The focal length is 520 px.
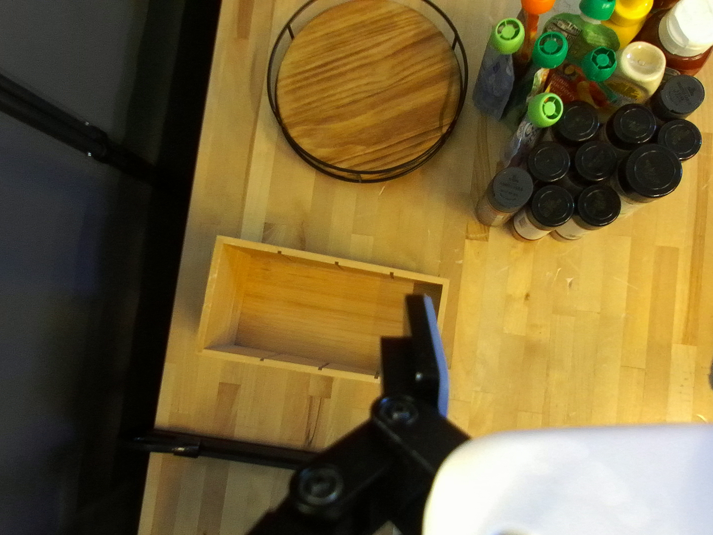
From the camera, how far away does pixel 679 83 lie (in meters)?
0.528

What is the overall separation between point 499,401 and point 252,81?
0.511 metres

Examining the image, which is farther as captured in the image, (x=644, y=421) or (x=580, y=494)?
(x=644, y=421)

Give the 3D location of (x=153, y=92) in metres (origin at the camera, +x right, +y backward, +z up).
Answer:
(-0.331, -0.856, 0.285)

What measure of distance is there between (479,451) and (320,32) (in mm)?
665

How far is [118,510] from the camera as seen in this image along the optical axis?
0.825m

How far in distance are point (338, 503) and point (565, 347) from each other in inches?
23.04

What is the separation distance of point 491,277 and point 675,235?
8.81 inches

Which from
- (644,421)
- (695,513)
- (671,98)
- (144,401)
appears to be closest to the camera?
(695,513)

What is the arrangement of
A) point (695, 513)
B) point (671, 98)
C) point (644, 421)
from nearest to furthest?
point (695, 513), point (671, 98), point (644, 421)

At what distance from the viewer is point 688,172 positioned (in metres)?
0.628

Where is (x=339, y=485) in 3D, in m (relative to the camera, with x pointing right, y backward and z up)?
(-0.003, -0.094, -0.040)

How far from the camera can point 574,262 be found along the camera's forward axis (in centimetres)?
62.7

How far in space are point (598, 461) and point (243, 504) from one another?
0.636 m

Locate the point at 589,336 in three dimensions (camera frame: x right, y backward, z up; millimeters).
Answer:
(278, -616, -82)

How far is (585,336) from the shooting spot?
61.6cm

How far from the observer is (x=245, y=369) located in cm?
64.3

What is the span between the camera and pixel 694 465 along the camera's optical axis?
7.3 centimetres

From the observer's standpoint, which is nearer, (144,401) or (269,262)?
(269,262)

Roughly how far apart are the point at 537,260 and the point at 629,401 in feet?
0.640

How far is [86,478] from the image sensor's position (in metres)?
0.742

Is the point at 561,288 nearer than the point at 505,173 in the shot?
No

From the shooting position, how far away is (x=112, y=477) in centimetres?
80.7
